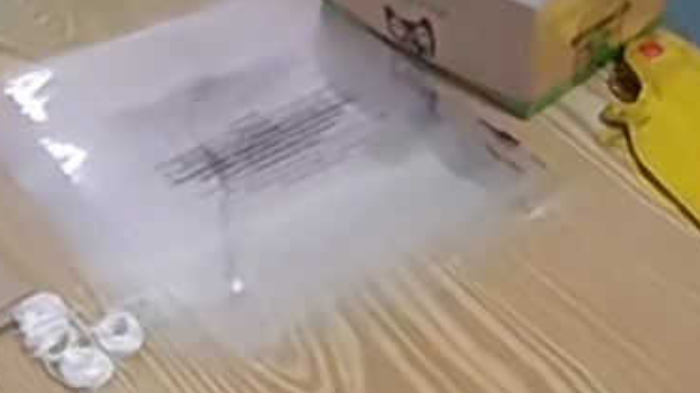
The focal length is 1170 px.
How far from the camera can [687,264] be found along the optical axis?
0.55 metres

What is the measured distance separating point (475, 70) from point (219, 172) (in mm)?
155

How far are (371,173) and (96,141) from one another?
0.15 m

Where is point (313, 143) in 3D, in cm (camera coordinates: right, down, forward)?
(-1.9, -2.9, 64.0)

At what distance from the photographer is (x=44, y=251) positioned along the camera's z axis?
590 mm

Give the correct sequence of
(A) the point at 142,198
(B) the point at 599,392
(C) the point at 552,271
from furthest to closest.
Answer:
(A) the point at 142,198 → (C) the point at 552,271 → (B) the point at 599,392

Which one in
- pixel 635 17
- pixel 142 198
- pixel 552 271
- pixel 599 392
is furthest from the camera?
pixel 635 17

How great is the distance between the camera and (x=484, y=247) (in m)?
0.57

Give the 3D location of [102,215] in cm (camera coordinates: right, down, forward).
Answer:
(-12.4, 1.0, 60.4)

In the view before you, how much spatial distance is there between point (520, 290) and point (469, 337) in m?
0.04

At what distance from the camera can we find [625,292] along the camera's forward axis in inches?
21.23

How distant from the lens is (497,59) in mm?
643

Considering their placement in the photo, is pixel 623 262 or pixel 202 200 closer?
pixel 623 262

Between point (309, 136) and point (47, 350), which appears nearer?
point (47, 350)

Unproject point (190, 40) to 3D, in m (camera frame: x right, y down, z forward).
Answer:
(-0.093, -0.093, 0.709)

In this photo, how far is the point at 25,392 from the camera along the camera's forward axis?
1.706ft

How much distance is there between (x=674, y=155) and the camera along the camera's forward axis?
60.8 cm

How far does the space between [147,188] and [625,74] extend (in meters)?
0.27

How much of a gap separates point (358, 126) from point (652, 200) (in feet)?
0.55

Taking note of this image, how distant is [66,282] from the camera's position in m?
0.57

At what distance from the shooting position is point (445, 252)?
0.57 m

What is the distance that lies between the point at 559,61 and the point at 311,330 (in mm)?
211

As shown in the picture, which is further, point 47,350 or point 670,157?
point 670,157
